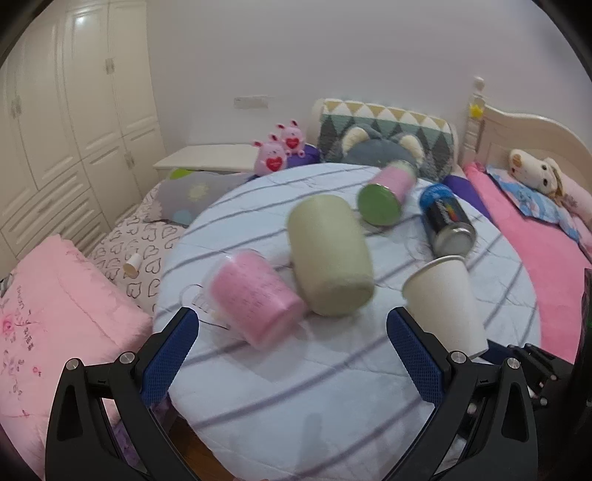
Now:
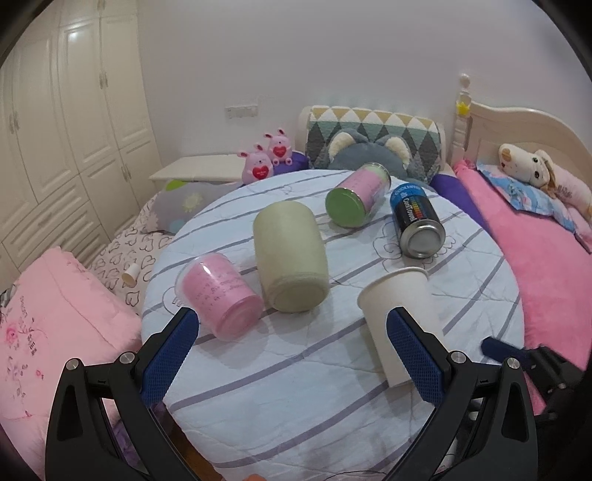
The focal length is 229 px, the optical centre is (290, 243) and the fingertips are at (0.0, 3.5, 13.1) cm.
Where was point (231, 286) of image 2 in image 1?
[274, 289]
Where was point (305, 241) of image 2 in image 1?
[350, 239]
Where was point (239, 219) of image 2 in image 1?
[262, 211]
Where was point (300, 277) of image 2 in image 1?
[351, 280]
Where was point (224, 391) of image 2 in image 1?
[262, 406]
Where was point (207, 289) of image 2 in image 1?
[244, 292]
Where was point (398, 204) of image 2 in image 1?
[430, 204]
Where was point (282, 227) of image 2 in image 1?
[325, 224]
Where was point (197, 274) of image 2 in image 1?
[230, 274]
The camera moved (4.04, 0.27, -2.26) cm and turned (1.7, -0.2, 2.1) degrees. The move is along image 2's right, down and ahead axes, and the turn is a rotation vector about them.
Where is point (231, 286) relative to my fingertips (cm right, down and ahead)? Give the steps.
Same point in image 1: (274, 289)
Lens distortion: small
Without the rotation = (274, 289) rotated by (-1.7, 0.2, -2.1) degrees = (277, 297)
Disparity in x = 277 - 231 = 46 px
Pixels from centre = 277 - 290 = -13 px
Depth = (focal length * move right - pixels from centre * move ahead) / disparity = (229 * 4.04 - (-13) * (-2.26)) / 46 = (925.16 - 29.38) / 46 = 895.78 / 46 = 19.5 cm
Right of the camera: about -5.2 cm
Down from the camera: about 3.8 cm
Offset = (right, down, depth) - fingertips = (-5.2, 3.8, 19.5) - (0.0, 3.5, 13.1) = (-5.2, 0.3, 6.4) cm
Would the fingertips close on that exact spot? no
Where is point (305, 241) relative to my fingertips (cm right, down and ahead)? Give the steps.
Same point in image 1: (350, 239)
Lens distortion: small
Without the rotation = (350, 239) rotated by (-1.7, 0.2, -2.1) degrees = (351, 244)
Disparity in x = 351 - 305 = 46 px
Pixels from centre = 351 - 290 = 61 px
Depth = (focal length * move right - pixels from centre * move ahead) / disparity = (229 * 4.04 - 61 * (-2.26)) / 46 = (925.16 - (-137.86)) / 46 = 1063.02 / 46 = 23.1 cm
Right of the camera = (x - centre x) * depth / focal length = (305 - 290) * 23.1 / 229 = 1.5 cm
Down from the camera = (y - centre y) * depth / focal length = (241 - 243) * 23.1 / 229 = -0.2 cm
Offset = (right, down, depth) - fingertips = (1.5, -0.2, 23.1) - (0.0, 3.5, 13.1) = (1.5, -3.7, 10.0) cm
Would the fingertips close on that exact spot? no
